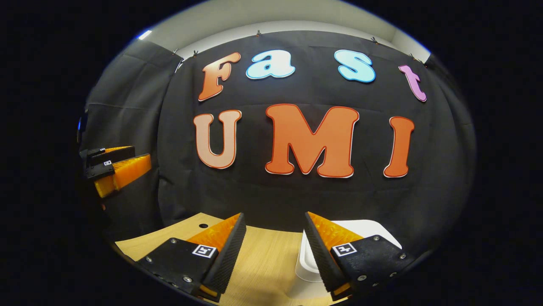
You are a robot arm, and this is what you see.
(1) quick check: point <295, 130> or point <338, 247> closer to cam?
Solution: Point <338, 247>
(2) Tell me how far into the scene point <202, 193> sits, measured from the camera. (Unit: cm)
Solution: 65.7 cm
(3) What depth would a depth sensor at the camera report for point <349, 162> (cm)?
Solution: 42.9 cm
(4) farther from camera: point <366, 90> than point <263, 71>? Yes or no?
Solution: No
(5) How far from the camera would you say point <297, 82> is (cm)?
Solution: 44.7 cm
